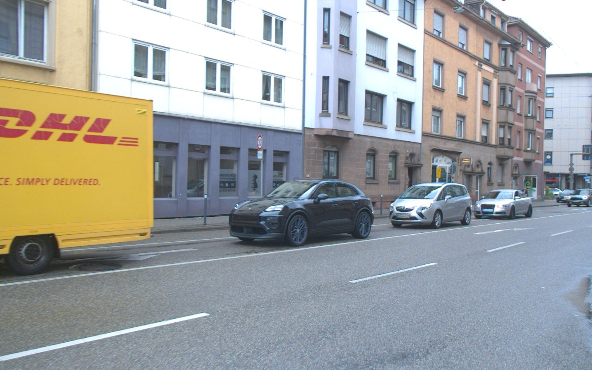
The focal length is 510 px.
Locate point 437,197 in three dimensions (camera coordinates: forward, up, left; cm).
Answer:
(1878, -43, -526)

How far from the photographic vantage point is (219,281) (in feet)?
26.0

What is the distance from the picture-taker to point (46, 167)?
7929 mm

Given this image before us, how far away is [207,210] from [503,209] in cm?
1476

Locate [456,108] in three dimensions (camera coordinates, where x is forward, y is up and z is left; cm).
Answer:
(3994, 575, -1263)

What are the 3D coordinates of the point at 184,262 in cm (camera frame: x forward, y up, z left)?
(967, -139, 212)

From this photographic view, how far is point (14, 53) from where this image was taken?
15655 millimetres

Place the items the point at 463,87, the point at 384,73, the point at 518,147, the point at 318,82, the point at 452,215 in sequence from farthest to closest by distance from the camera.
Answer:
the point at 518,147
the point at 463,87
the point at 384,73
the point at 318,82
the point at 452,215

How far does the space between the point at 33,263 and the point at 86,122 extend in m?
2.27

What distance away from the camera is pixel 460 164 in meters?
40.7

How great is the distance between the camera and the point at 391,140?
31446mm

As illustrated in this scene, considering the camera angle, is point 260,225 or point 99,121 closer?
point 99,121

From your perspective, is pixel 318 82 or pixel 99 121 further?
pixel 318 82

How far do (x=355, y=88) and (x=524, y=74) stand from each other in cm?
3077

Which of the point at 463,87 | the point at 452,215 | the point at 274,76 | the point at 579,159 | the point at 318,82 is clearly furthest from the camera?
the point at 579,159

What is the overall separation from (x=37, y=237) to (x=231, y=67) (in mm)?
14791

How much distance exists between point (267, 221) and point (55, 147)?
5.32m

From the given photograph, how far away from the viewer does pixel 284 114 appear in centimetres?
2391

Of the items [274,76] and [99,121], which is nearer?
[99,121]

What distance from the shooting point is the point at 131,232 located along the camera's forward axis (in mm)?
9049

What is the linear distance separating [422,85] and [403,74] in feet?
8.87

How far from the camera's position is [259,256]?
10.8 meters

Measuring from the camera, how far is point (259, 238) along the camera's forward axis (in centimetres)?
1217
